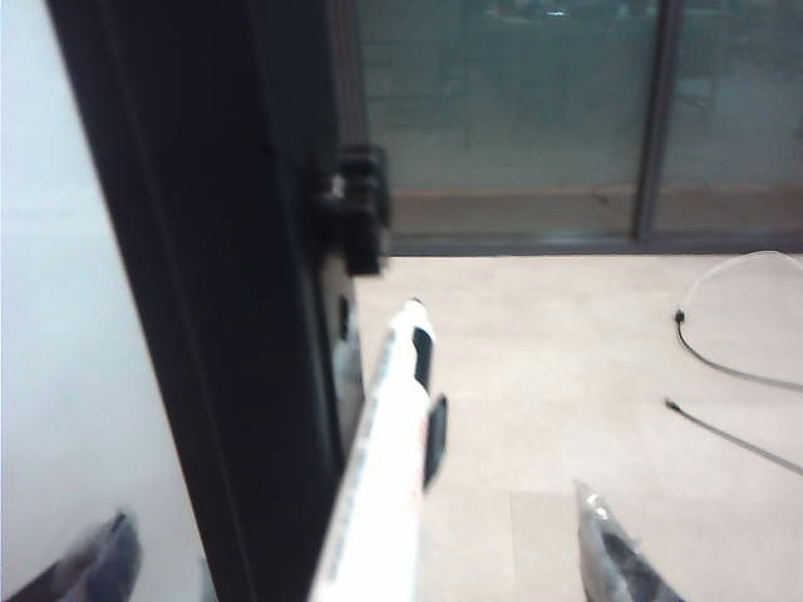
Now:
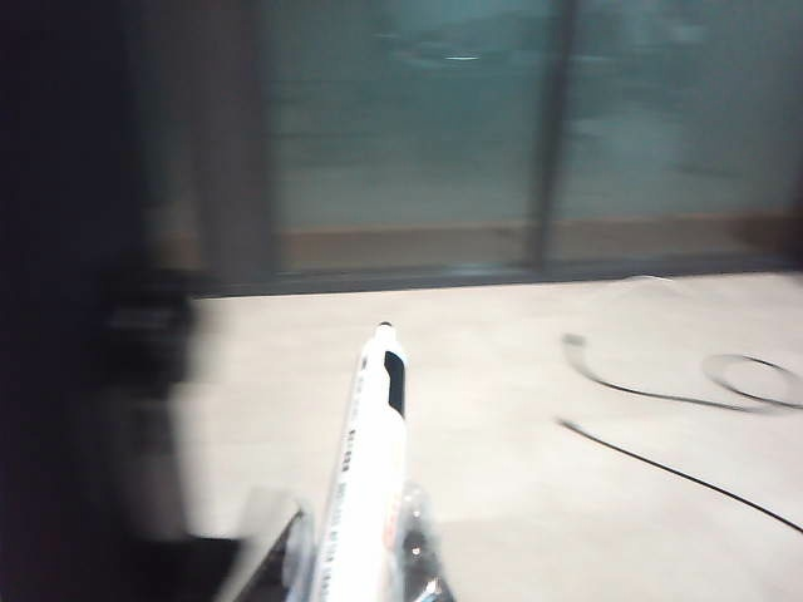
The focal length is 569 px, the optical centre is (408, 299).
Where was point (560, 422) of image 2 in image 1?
[662, 402]
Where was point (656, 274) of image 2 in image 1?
[780, 249]
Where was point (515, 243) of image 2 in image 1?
[615, 212]
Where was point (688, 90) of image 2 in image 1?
out of view
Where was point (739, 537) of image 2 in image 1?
out of view
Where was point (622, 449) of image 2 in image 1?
[732, 436]
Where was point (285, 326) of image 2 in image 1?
[378, 293]
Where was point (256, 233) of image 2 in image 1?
hidden
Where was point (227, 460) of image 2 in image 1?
hidden
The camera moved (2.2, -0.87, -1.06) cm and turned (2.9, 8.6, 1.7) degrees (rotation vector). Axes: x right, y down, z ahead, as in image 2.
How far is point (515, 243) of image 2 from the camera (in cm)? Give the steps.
In image 1: (615, 212)
Lens distortion: small
With the camera's turn undone = (615, 212) rotated by (-2.9, -8.6, -1.7) degrees = (520, 240)
Shift in x = 520 - 515 = 5 px, too small to triangulate
Depth by eye ≈ 217.7 cm
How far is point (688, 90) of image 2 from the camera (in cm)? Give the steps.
In image 1: out of view, so can't triangulate
Depth by eye ≈ 201.5 cm
